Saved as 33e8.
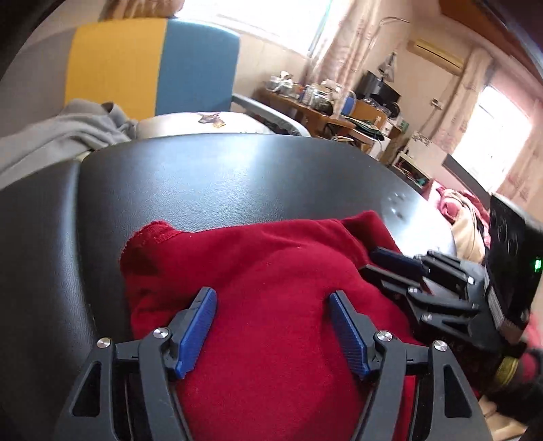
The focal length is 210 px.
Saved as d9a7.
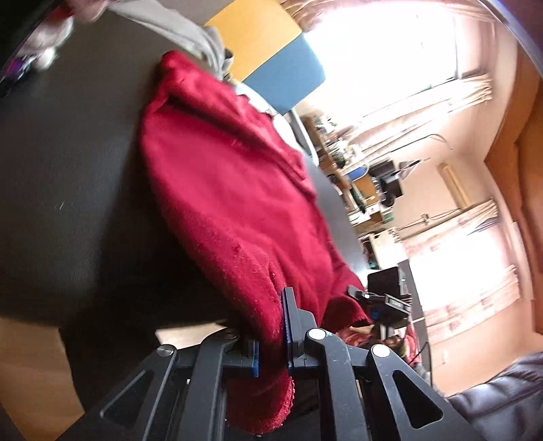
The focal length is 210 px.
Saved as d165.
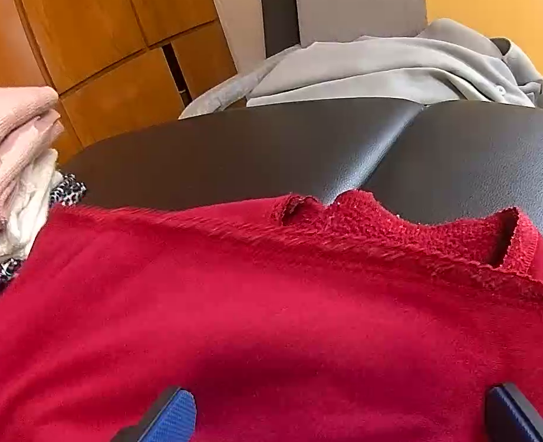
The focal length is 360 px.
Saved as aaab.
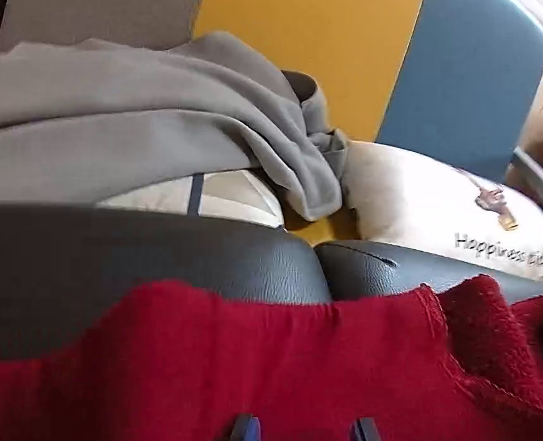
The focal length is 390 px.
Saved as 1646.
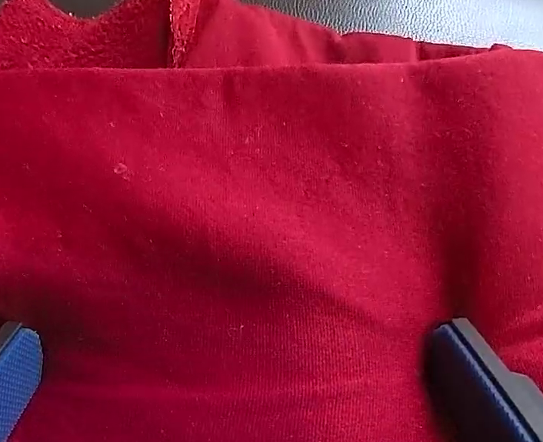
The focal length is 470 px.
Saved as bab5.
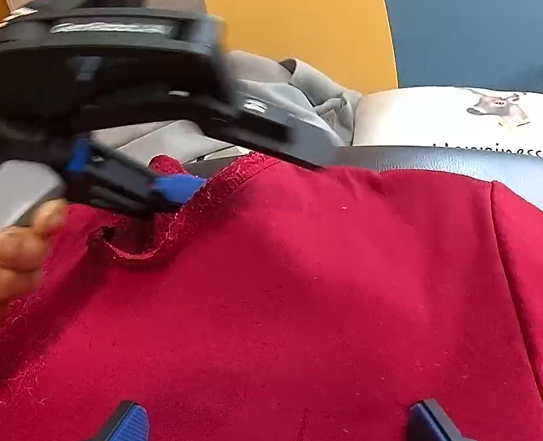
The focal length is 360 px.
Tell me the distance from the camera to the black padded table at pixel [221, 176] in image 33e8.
Maybe 0.275m.
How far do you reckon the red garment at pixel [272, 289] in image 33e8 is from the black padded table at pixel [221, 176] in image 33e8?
About 0.203m apart.
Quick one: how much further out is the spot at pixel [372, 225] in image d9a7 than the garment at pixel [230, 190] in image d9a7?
About 2.654m further away.
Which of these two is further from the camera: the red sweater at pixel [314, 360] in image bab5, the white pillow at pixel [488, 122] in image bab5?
The white pillow sits farther back.
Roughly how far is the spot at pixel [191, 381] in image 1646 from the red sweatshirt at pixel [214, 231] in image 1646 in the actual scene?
Approximately 0.036m.
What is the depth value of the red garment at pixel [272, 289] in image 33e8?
Maybe 0.121m.
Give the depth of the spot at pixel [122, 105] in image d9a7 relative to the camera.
About 0.150m from the camera.
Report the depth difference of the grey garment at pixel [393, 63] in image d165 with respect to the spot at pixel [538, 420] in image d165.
About 0.547m further away.
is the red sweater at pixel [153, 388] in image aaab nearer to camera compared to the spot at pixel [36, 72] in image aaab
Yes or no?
yes
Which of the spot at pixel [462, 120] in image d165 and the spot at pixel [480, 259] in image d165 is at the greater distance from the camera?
Looks like the spot at pixel [462, 120] in image d165.
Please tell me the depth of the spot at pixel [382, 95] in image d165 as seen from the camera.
Depth: 0.581m.
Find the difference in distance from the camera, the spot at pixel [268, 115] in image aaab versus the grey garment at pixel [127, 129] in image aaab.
0.124m behind.
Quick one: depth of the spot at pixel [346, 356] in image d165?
About 0.112m from the camera.
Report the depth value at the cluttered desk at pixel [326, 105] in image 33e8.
0.965m.
